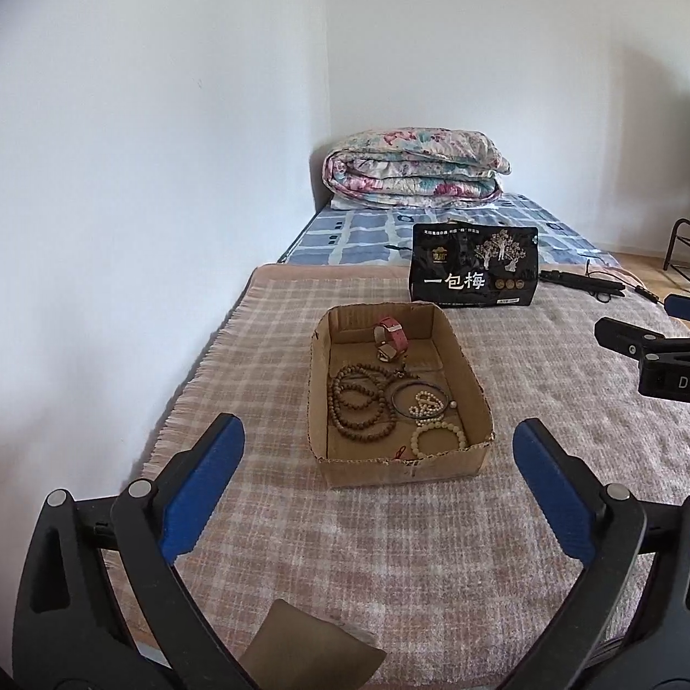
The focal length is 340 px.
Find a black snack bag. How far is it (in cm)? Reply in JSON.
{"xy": [463, 264], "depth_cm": 56.6}
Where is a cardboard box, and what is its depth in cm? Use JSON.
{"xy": [345, 332], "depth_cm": 50.1}
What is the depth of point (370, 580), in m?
0.227
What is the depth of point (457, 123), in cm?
148.4
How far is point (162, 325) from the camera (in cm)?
40.3
